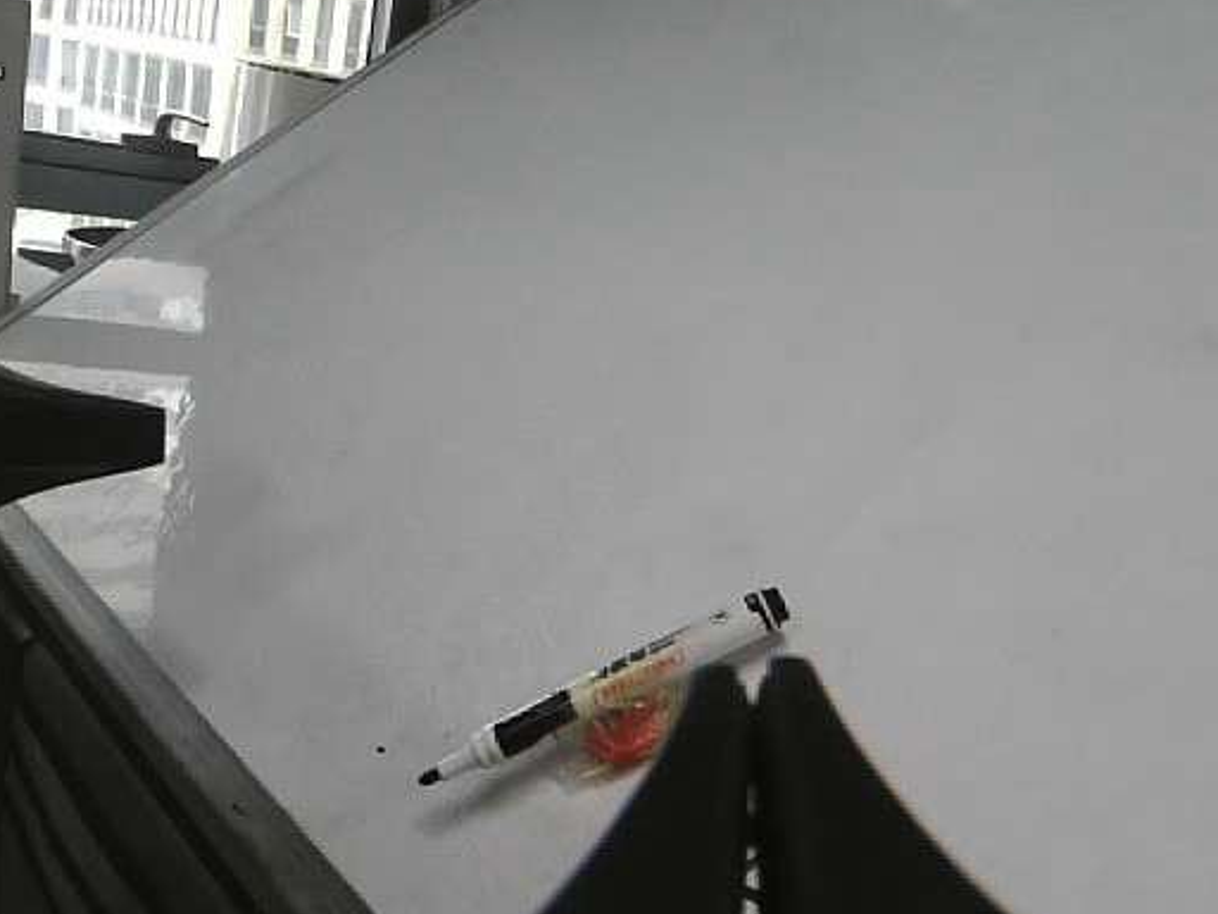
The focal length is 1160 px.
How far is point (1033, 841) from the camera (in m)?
0.34
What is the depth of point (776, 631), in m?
0.42
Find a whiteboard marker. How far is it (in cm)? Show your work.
Pixel: (760, 612)
Opposite edges: (422, 782), (784, 601)
Span in pixels = √((784 − 422)² + (782 − 601)²) = 405 px
Real span ≈ 14.6 cm
Distance from the camera = focal length × real span / span in pixels = 1160 × 14.6 / 405 = 41.8 cm
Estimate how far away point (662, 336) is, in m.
0.57
